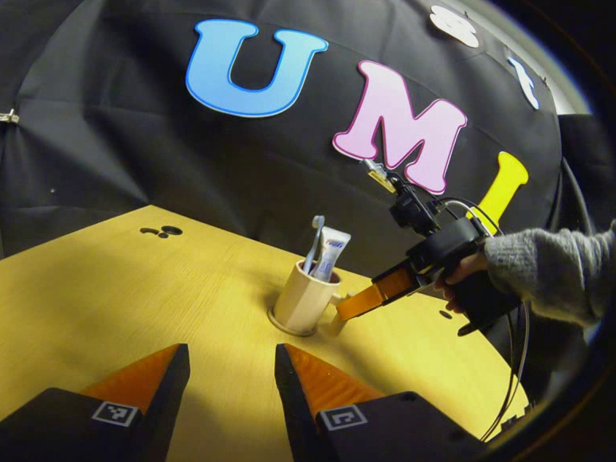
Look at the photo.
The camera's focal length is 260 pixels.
Question: What is the direct line distance between the spot at (185, 278) and the spot at (435, 358) (cm)?
Answer: 52.5 cm.

Question: What is the direct line distance between the spot at (407, 129) and the spot at (127, 221) (cm)?
Answer: 75.3 cm.

Question: What is the direct line distance between the spot at (335, 402) and the spot at (347, 92) (cm)?
Answer: 65.5 cm.

Question: 22 cm — is the spot at (347, 92) closer than that to the camera?
Answer: No.

Question: The spot at (201, 304) is how far from the camera (cm)?
Answer: 34.5 cm.

Question: Distance of the spot at (335, 402) from camera < 4.3 cm?
Answer: No.

